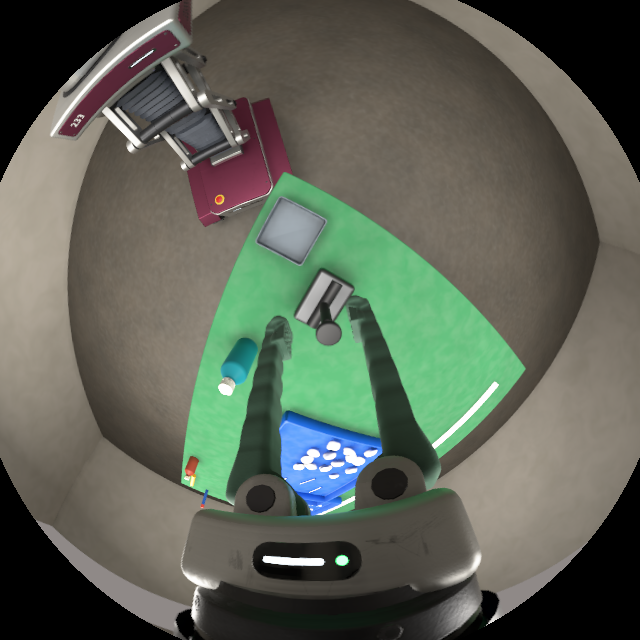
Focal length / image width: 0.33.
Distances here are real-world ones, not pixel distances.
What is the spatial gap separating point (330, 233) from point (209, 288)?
1.049 meters

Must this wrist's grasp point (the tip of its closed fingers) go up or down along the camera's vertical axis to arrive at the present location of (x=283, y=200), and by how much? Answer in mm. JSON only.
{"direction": "up", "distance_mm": 268}

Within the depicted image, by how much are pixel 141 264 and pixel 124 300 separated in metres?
0.405

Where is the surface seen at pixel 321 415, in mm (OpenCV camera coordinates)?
(5, 328, 671)

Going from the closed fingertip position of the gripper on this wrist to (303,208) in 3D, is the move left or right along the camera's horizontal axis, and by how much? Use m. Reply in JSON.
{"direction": "left", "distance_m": 0.035}

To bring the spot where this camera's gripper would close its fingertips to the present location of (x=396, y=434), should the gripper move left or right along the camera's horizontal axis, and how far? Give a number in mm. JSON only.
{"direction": "right", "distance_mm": 24}

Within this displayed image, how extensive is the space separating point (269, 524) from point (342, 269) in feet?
1.611

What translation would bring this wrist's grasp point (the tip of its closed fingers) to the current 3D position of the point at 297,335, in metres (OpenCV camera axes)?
(-0.058, 0.040, 0.375)

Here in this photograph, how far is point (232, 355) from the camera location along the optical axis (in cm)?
45.7

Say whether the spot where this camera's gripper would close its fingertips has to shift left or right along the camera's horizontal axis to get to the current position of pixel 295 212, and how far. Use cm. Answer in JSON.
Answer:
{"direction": "left", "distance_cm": 5.4}

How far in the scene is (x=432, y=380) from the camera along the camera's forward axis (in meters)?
0.635

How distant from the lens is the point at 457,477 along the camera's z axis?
2.287 m

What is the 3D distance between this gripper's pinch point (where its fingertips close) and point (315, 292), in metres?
0.273

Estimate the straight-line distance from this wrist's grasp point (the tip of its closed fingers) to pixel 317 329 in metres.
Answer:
0.137

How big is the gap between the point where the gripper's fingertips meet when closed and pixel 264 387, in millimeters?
88

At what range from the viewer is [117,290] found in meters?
1.153

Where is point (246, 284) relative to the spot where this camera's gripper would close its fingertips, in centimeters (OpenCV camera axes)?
(-18.0, -8.8, 31.8)

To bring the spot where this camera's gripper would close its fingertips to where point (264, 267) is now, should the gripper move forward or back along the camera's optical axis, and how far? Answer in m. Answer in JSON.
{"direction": "forward", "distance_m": 0.304}

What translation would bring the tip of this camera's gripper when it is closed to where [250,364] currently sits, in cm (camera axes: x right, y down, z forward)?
(-16.7, 10.7, 30.7)

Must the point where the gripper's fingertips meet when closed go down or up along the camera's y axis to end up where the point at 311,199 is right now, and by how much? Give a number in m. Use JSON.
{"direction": "up", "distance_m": 0.272}
